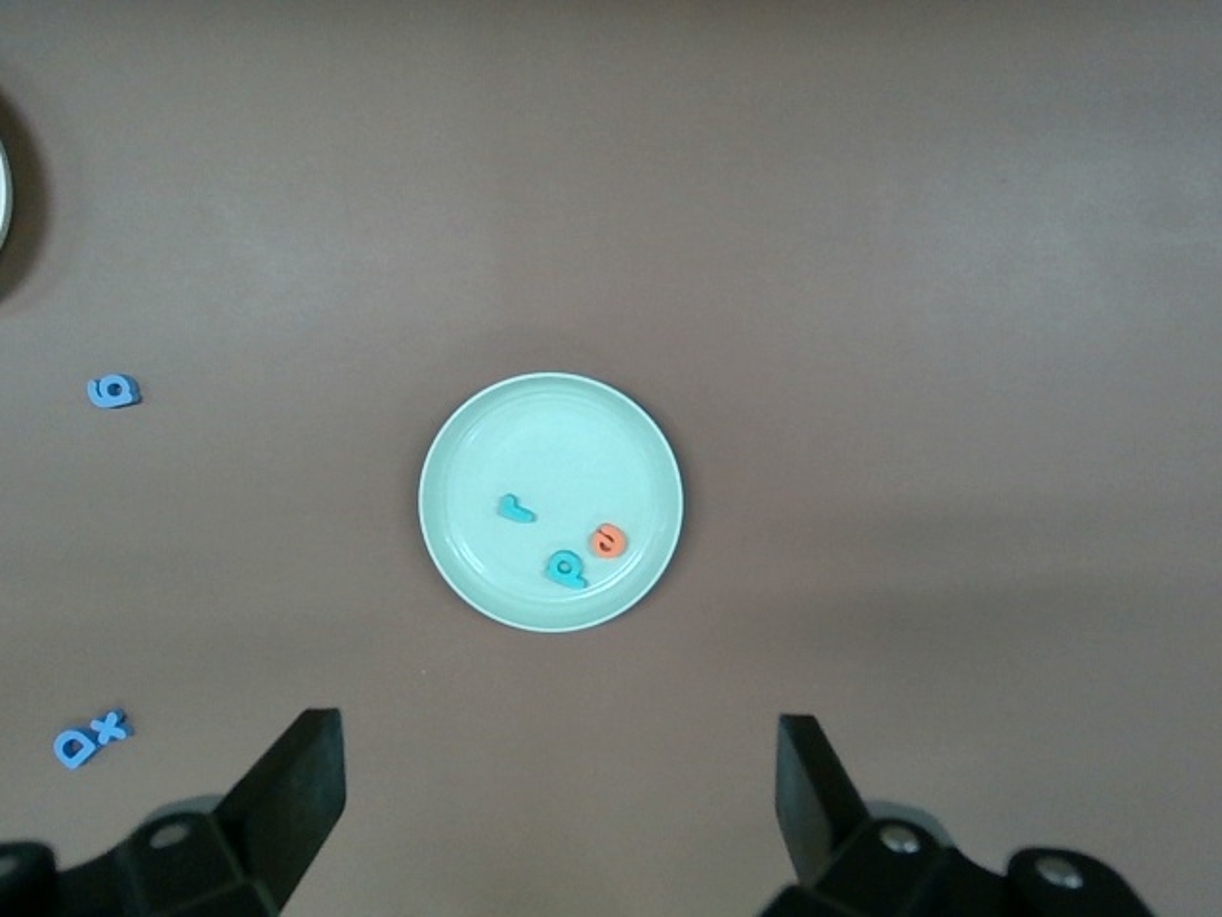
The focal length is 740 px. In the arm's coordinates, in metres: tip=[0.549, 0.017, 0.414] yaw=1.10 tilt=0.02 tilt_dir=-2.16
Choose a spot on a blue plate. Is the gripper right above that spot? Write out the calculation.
Blue plate: at (548, 459)
Where the gripper would land: (605, 477)
Gap right in the image: about -0.043 m
Gap up in the image: about 0.015 m
Image right, in the arm's axes = (cos(yaw), sin(yaw)) = (cos(1.10), sin(1.10)) = (0.454, 0.891)
Image up, in the arm's axes = (-sin(yaw), cos(yaw)) = (-0.891, 0.454)
Move = gap right * image right + gap up * image up = -0.043 * (0.454, 0.891) + 0.015 * (-0.891, 0.454) = (-0.033, -0.032) m
New position = tip + move = (0.549, 0.017) + (-0.033, -0.032) = (0.516, -0.015) m
Distance to move = sqrt((-0.033)^2 + (-0.032)^2) = 0.046 m
Lined up (within 0.02 m)? 0.046 >= 0.02, so no
